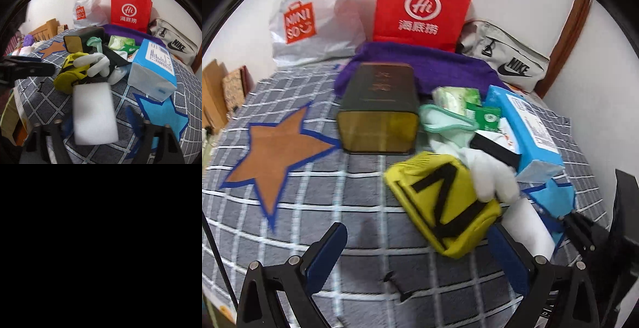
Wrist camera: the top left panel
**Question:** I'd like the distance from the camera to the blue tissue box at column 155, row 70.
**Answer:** Somewhere near 9.3 cm.

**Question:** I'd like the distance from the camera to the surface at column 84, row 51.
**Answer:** Somewhere near 19.7 cm.

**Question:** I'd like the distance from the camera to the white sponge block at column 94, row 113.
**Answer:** Somewhere near 8.4 cm.

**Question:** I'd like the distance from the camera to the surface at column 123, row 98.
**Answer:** Somewhere near 12.4 cm.

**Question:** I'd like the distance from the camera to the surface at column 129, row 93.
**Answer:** Somewhere near 13.1 cm.

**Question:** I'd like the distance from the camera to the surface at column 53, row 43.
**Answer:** Somewhere near 29.4 cm.

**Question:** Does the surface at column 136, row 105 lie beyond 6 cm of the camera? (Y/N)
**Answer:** Y

